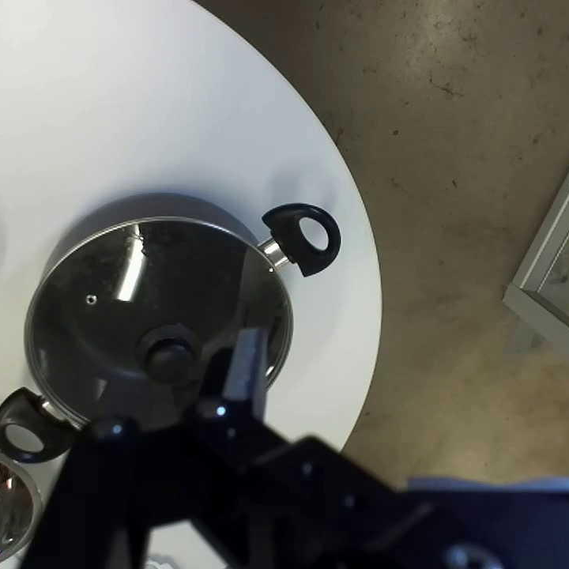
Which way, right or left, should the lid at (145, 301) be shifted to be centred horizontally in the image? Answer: right
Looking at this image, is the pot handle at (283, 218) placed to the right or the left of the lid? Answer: right
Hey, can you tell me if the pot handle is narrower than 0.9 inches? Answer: Nope
